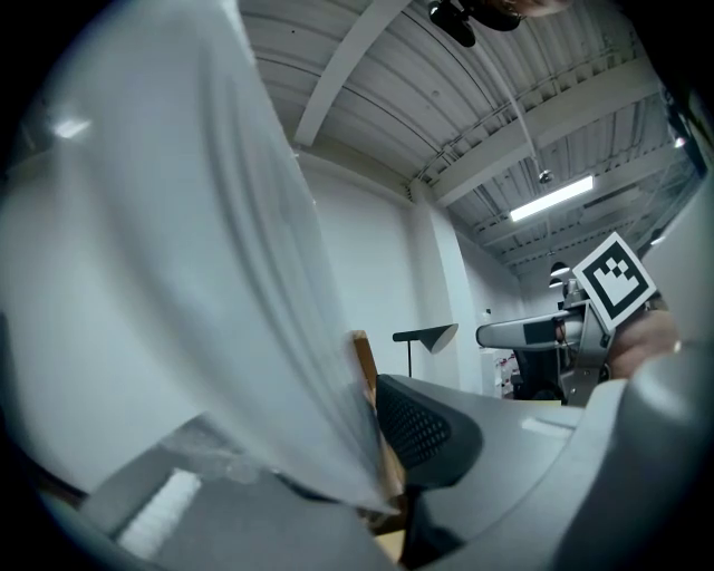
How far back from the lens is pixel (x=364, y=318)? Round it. That's 113 cm.
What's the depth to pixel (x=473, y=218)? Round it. Roughly 249 cm from the viewpoint.
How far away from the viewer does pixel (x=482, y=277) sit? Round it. Depth: 262 cm.
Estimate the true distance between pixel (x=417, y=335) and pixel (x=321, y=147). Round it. Roughly 165 cm in a straight line.
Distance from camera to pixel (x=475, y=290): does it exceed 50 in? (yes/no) yes
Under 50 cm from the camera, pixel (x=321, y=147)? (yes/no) no
